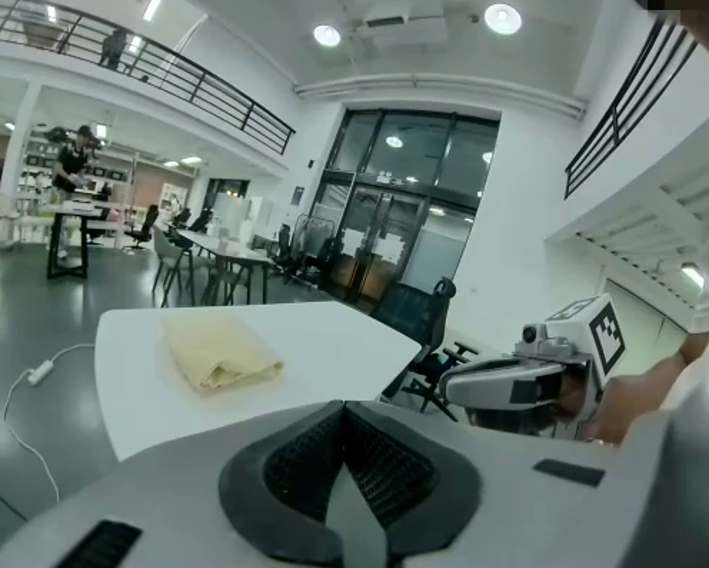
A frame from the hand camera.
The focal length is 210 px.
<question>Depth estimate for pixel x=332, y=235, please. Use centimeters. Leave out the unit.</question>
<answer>461.3</answer>
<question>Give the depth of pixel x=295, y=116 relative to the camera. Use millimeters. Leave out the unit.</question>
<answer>4976</answer>
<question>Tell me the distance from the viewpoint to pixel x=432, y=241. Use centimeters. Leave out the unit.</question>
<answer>402.9</answer>
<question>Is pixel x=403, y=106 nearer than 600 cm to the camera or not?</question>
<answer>yes</answer>
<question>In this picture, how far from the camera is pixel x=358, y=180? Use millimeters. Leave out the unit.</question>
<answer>4578</answer>
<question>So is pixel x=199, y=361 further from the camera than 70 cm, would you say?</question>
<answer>no</answer>
